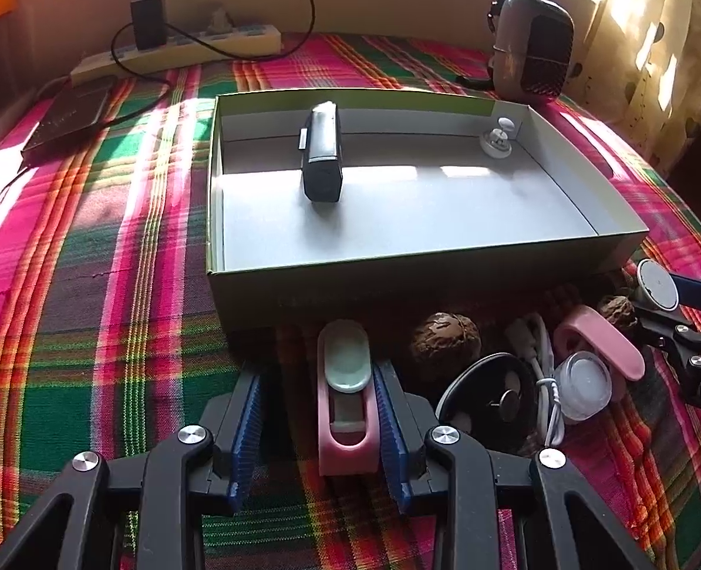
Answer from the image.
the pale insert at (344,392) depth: 105 mm
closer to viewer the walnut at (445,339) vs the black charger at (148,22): the walnut
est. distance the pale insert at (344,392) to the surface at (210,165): 109 mm
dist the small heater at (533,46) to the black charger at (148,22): 425 mm
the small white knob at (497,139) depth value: 230 mm
